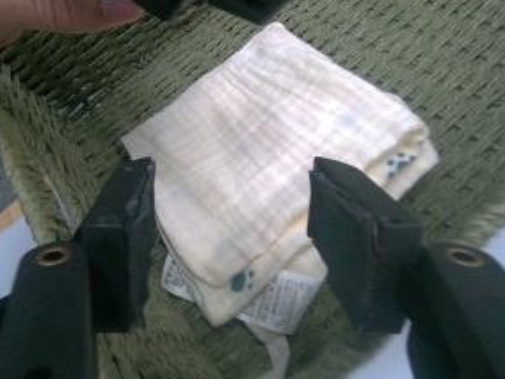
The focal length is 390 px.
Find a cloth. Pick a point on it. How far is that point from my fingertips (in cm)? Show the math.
Where the fingertips would meet: at (230, 187), depth ≈ 11.2 cm
Cloth: at (269, 146), depth ≈ 22.4 cm
Ahead = object depth - fingertip depth = 22.4 - 11.2 = 11.2 cm
Right of the fingertips ≈ 3.1 cm
Down from the fingertips ≈ -1.7 cm
Total distance = sqrt(ahead^2 + right^2 + down^2) = sqrt(11.2^2 + 3.1^2 + (-1.7)^2) = 11.7 cm
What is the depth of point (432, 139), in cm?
21.7
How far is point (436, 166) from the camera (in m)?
0.21
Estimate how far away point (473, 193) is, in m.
0.20
